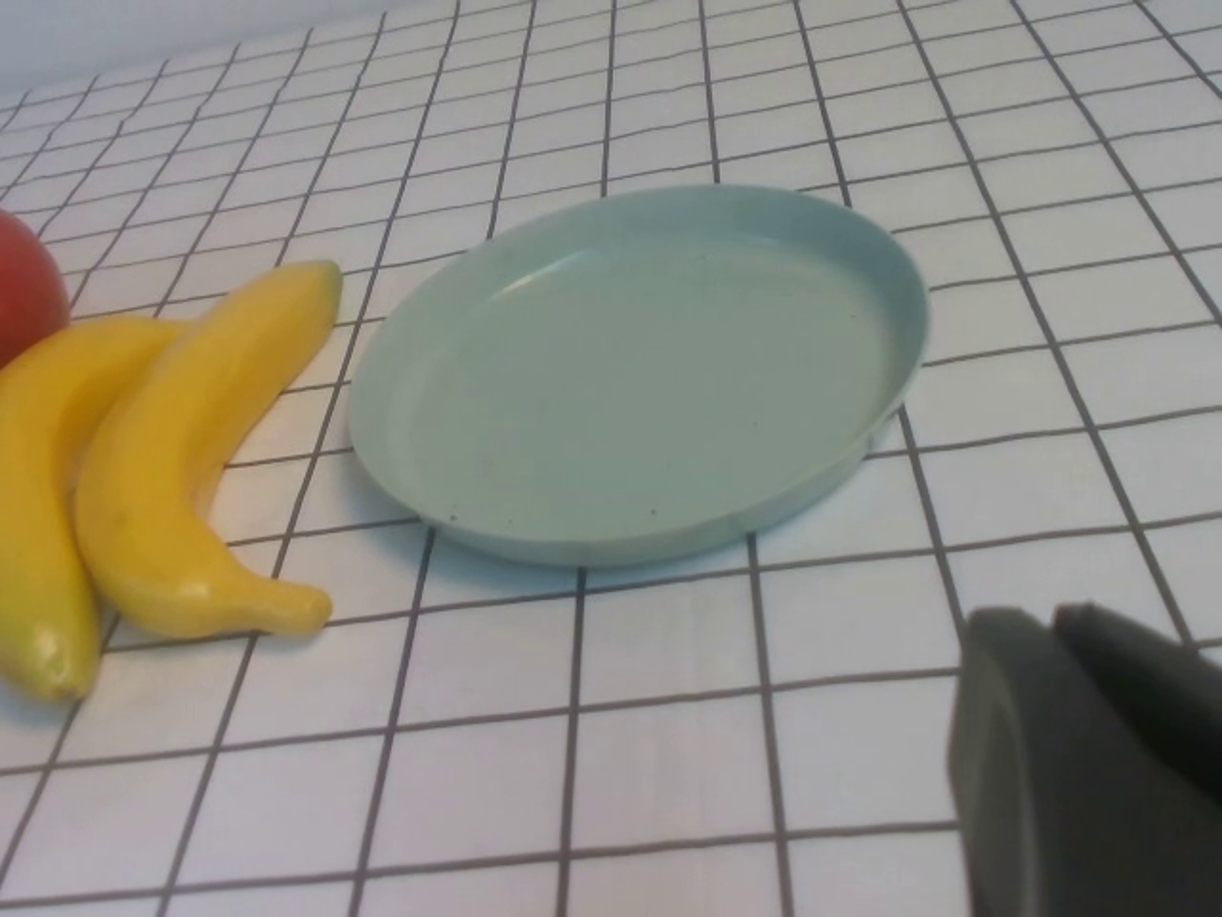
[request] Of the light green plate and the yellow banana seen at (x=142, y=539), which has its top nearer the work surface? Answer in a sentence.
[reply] The light green plate is less tall.
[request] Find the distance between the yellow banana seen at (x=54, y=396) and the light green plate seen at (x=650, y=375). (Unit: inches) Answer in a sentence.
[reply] I get 8.1 inches.
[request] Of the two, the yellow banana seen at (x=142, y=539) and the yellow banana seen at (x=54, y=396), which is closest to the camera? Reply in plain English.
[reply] The yellow banana seen at (x=142, y=539), by the look of it.
